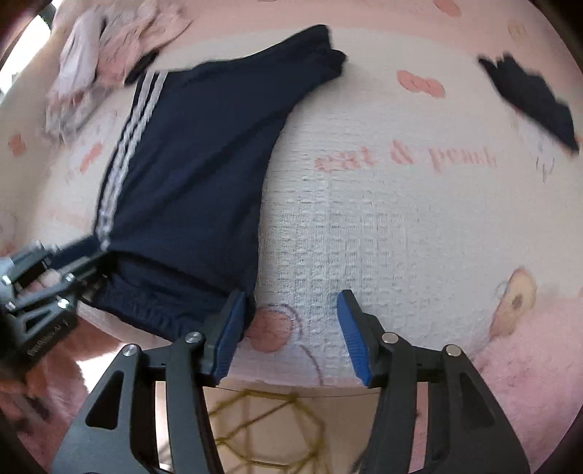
the surface at (302,381) distance from lens ... 126 mm
lens-to-surface at (214,306) distance ... 131 mm
the surface at (428,166) vs the surface at (187,352) depth delta ... 78 mm
distance from camera to the surface at (246,116) ... 161 mm
